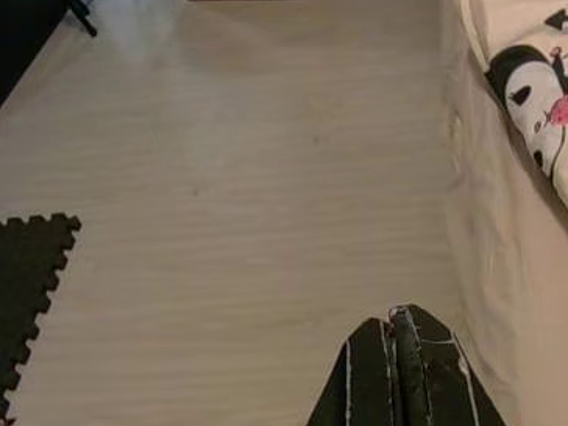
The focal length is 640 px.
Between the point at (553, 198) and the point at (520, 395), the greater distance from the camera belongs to the point at (553, 198).
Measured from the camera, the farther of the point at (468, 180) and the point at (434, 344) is the point at (468, 180).
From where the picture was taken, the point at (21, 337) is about 119 centimeters away.
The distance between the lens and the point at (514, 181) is 62 centimeters.
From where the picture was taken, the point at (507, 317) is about 54 centimeters away.
